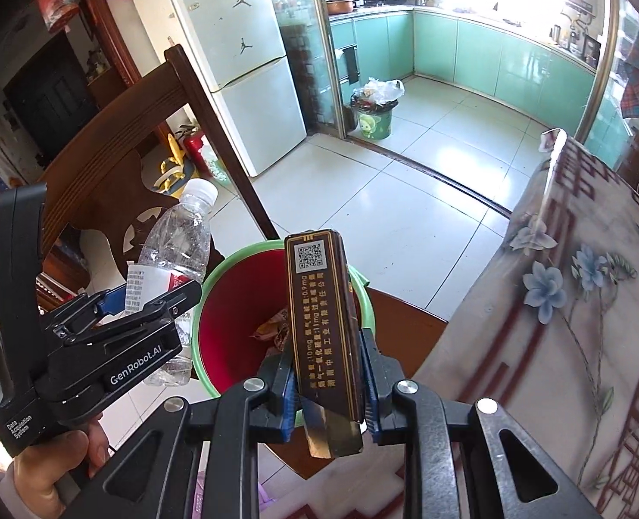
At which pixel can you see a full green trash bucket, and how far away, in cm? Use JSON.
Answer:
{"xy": [373, 120], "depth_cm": 138.0}

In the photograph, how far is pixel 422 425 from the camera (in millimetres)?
57

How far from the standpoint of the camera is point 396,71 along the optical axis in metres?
1.835

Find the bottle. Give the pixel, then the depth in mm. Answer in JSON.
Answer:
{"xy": [177, 238], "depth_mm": 178}

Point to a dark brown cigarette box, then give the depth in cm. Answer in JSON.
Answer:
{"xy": [322, 320], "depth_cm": 9.0}

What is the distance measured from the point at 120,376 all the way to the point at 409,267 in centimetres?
103.9

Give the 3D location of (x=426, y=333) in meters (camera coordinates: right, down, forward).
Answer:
(0.215, 0.148, 0.491)

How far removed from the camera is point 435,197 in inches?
46.45

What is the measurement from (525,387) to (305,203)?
1.251 m

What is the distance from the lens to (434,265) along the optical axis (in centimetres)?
100.1

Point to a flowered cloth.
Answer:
(578, 320)

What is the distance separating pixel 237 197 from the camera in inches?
57.66

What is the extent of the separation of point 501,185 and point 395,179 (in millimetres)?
603

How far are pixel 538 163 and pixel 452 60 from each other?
1.243 m

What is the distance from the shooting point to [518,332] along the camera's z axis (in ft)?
0.571

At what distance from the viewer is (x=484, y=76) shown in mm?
1535

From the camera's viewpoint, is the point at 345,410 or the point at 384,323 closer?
the point at 345,410

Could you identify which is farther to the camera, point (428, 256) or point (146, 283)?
point (428, 256)

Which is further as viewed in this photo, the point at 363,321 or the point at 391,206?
the point at 391,206

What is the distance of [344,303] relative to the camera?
3.60 inches

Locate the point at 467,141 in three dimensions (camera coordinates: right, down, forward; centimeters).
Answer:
(92.7, -76.1, 137.8)

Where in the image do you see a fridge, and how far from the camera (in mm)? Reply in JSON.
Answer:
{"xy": [250, 83], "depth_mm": 1097}
